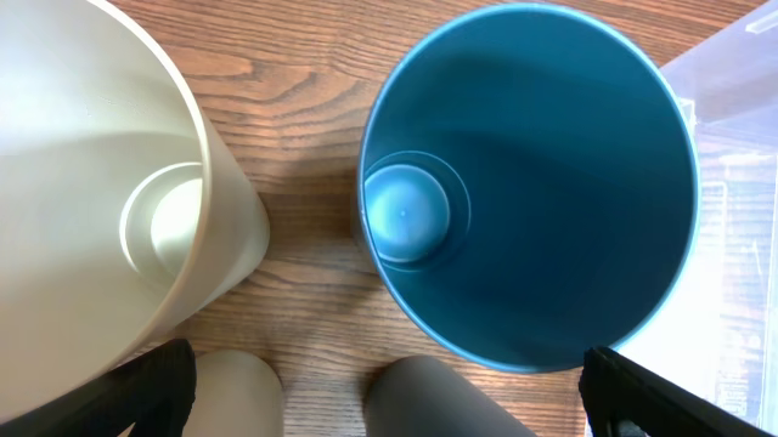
**Question:** Measure the gap from the fingertips to the beige cup at pixel (134, 217).
**Answer:** The beige cup at pixel (134, 217) is 16.9 centimetres away.

**Question:** Measure the gap from the fingertips to the blue cup at pixel (528, 187).
**Answer:** The blue cup at pixel (528, 187) is 10.6 centimetres away.

